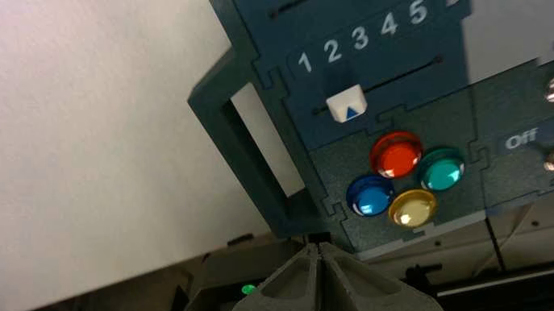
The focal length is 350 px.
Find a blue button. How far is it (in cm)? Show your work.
Pixel: (370, 196)
Edges: (346, 195), (393, 195)
Size in the image = 393 - 346 = 47 px
Actual size ≈ 3.2 cm
Distance = focal length × actual size / size in the image = 350 × 3.2 / 47 = 23.8 cm
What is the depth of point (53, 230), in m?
0.351
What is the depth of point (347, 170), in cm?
22.4
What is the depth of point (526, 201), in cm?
25.2
